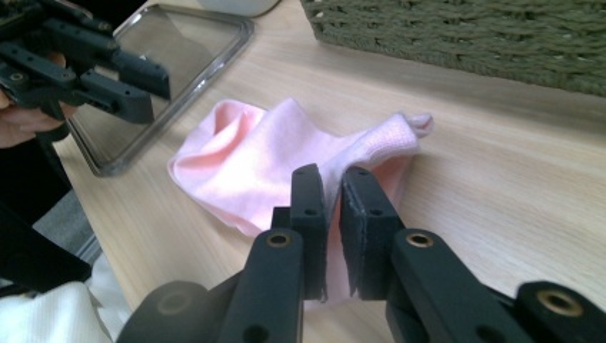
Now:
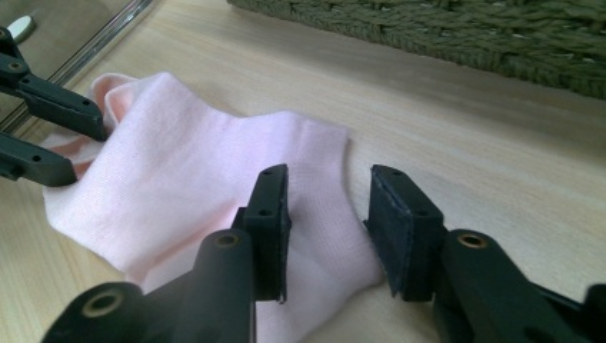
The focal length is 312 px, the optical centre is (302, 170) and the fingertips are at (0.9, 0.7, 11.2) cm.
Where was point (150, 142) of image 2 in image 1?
[277, 143]
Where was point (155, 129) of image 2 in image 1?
[280, 135]
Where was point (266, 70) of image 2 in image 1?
[356, 93]
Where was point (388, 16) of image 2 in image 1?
[464, 47]
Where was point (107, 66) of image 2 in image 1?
[215, 92]
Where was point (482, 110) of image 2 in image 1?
[551, 119]
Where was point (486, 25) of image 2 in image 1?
[553, 51]
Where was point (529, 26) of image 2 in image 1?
[592, 51]
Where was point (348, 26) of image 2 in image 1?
[427, 55]
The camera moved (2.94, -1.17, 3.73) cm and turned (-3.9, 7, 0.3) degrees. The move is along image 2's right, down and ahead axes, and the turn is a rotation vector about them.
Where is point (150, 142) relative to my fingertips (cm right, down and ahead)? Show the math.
In image 1: (277, 143)
Lens distortion: small
Without the rotation = (277, 143) rotated by (3.9, -7, -0.3) degrees = (237, 121)
Parallax in x = 237 - 150 = 87 px
Pixels from centre = 237 - 302 = -65 px
Depth = (focal length * move right - pixels from centre * move ahead) / parallax = (312 * 2.94 - (-65) * 3.73) / 87 = (917.28 - (-242.45)) / 87 = 1159.73 / 87 = 13.3 cm
Right of the camera = (x - centre x) * depth / focal length = (150 - 302) * 13.3 / 312 = -6.5 cm
Down from the camera = (y - centre y) * depth / focal length = (142 - 170) * 13.3 / 312 = -1.2 cm
Offset = (right, down, depth) - fingertips = (-6.5, -1.2, 13.3) - (0.9, 0.7, 11.2) = (-7.4, -1.9, 2.1) cm
Would closing now pinch that exact spot? no
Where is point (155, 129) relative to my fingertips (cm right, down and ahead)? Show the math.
In image 1: (280, 135)
Lens distortion: small
Without the rotation = (280, 135) rotated by (3.9, -7, -0.3) degrees = (240, 113)
Parallax in x = 240 - 155 = 85 px
Pixels from centre = 240 - 302 = -62 px
Depth = (focal length * move right - pixels from centre * move ahead) / parallax = (312 * 2.94 - (-62) * 3.73) / 85 = (917.28 - (-231.26)) / 85 = 1148.54 / 85 = 13.5 cm
Right of the camera = (x - centre x) * depth / focal length = (155 - 302) * 13.5 / 312 = -6.4 cm
Down from the camera = (y - centre y) * depth / focal length = (129 - 170) * 13.5 / 312 = -1.8 cm
Offset = (right, down, depth) - fingertips = (-6.4, -1.8, 13.5) - (0.9, 0.7, 11.2) = (-7.3, -2.5, 2.3) cm
Would closing now pinch that exact spot? no
